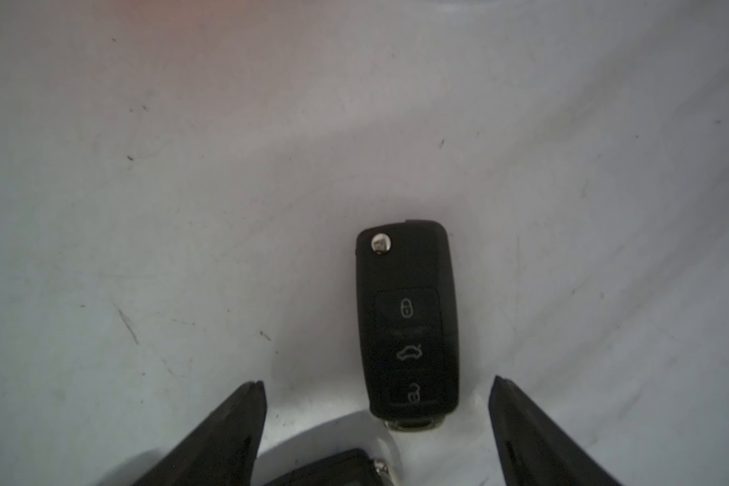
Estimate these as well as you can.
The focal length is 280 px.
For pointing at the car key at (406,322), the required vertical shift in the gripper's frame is up.
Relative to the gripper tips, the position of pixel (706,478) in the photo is lower.
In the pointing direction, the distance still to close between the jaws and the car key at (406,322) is 0.7 cm.
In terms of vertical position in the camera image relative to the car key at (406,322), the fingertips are further down.
